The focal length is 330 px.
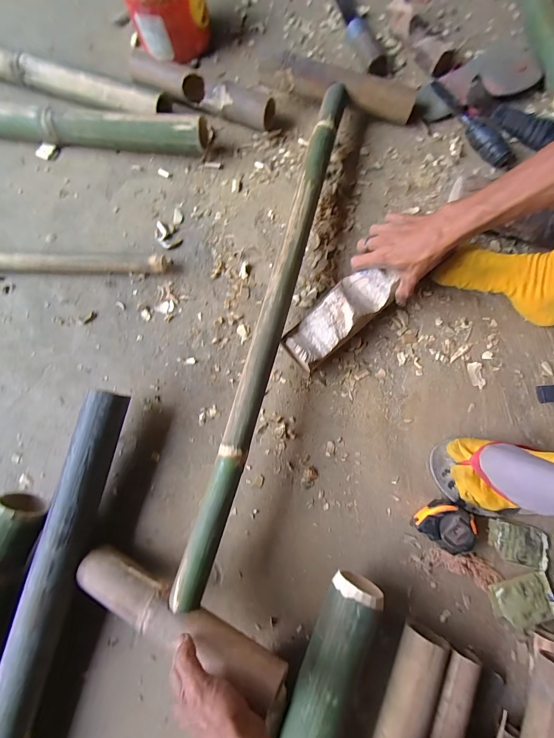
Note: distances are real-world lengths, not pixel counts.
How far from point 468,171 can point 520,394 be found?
0.385 metres

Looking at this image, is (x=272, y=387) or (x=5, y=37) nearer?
(x=272, y=387)

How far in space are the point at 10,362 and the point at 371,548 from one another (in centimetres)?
61.1

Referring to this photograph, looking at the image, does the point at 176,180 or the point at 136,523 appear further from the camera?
the point at 176,180

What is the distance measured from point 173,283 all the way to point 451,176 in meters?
0.509

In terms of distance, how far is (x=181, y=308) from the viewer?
0.541 m

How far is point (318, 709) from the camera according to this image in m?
0.353

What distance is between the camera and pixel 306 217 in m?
0.496

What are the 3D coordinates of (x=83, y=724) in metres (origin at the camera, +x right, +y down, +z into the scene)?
(-0.238, 0.438, 0.405)

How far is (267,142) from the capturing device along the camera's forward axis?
59.3 centimetres

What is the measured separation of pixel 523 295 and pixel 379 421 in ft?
0.896

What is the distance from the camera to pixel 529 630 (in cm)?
42.1

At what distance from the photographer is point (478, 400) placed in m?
0.492

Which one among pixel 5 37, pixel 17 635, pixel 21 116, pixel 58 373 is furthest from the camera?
pixel 5 37

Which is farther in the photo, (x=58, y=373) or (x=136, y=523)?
(x=58, y=373)

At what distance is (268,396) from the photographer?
1.669ft

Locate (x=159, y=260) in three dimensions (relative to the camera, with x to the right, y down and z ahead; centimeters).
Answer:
(-18.7, -17.2, 52.4)

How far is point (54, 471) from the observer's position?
48.3cm

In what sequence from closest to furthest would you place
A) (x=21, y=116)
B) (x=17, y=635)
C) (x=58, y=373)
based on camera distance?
(x=17, y=635) → (x=58, y=373) → (x=21, y=116)

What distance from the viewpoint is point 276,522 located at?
46.7 centimetres

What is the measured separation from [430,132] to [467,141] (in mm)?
64

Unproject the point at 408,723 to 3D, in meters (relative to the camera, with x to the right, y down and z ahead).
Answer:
(0.148, 0.399, 0.370)

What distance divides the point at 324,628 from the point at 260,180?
0.672 metres
